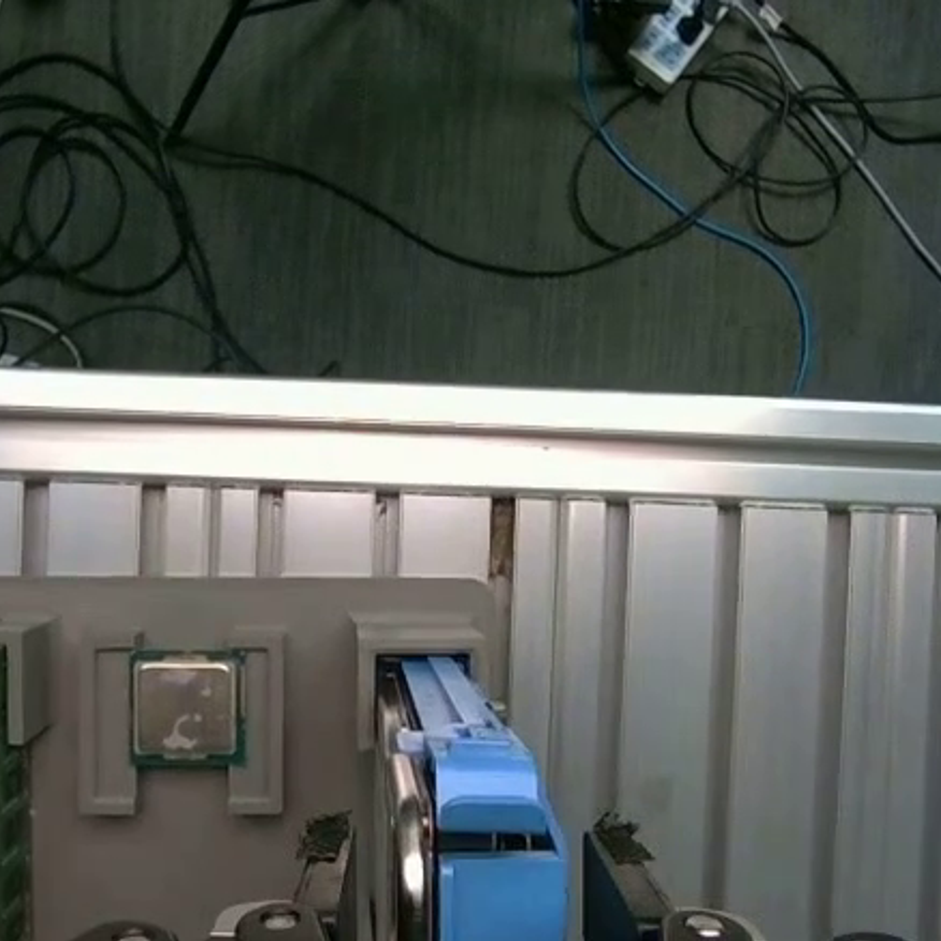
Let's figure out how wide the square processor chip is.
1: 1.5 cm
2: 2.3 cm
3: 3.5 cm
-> 3
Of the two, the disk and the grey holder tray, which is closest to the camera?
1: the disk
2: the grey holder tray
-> 1
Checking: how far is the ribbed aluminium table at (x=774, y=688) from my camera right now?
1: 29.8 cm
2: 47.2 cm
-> 1
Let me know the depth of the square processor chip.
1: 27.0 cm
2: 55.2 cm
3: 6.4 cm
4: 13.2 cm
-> 1
